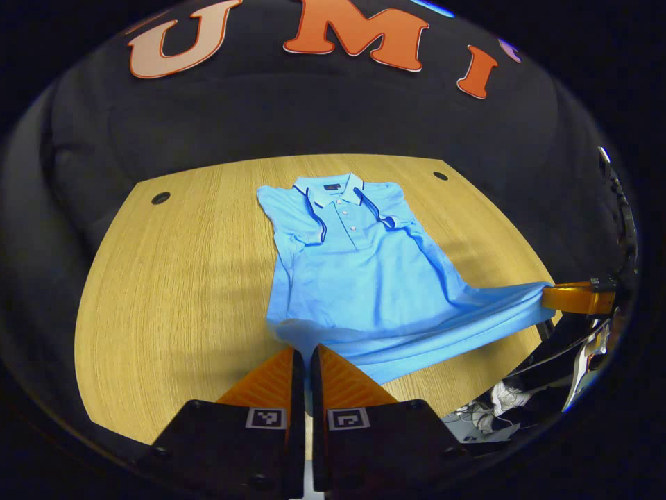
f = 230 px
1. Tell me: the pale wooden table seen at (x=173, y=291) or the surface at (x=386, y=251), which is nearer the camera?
It's the pale wooden table seen at (x=173, y=291).
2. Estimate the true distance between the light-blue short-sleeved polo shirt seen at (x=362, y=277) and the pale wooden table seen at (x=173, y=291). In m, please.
Approximately 0.315 m.
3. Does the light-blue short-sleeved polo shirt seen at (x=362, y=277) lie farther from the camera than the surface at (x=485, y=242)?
Nope
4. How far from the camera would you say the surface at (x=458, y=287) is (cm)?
The depth is 35.2 cm.
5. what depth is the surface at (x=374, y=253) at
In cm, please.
Somewhere near 39.8 cm.
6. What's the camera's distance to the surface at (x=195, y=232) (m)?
I'd estimate 0.390 m.
